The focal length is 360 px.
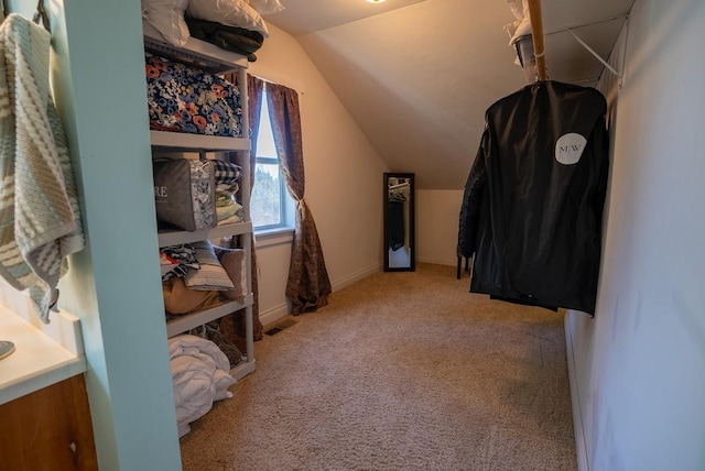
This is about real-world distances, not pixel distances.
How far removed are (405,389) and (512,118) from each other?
1536 mm

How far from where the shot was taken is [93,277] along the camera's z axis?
768mm

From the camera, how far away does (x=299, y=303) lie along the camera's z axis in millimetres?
3156

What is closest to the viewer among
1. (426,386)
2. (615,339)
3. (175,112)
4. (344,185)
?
(615,339)

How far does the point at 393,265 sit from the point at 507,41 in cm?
275

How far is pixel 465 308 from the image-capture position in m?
3.23

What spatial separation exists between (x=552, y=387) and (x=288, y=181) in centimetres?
235

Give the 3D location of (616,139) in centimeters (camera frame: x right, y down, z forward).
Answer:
(104, -38, 142)

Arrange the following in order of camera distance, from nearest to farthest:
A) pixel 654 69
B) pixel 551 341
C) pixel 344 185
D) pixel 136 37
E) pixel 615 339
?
pixel 136 37 < pixel 654 69 < pixel 615 339 < pixel 551 341 < pixel 344 185

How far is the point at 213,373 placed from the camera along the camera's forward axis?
186 cm

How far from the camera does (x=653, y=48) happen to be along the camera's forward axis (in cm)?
100

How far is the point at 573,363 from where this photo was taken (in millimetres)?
2113

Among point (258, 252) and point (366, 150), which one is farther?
point (366, 150)

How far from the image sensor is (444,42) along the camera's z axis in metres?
2.64

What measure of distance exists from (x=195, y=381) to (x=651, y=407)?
175cm

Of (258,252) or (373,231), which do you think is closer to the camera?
(258,252)

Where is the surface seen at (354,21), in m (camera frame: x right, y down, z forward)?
(0.01, -1.59, 2.66)

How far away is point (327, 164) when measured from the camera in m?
3.52

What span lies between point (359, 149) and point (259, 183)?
1438mm

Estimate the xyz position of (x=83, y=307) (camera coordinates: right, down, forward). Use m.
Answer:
(-0.63, 0.17, 0.83)

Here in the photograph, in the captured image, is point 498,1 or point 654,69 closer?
point 654,69

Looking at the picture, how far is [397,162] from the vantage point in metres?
4.42

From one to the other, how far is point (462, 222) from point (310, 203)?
1.82 meters
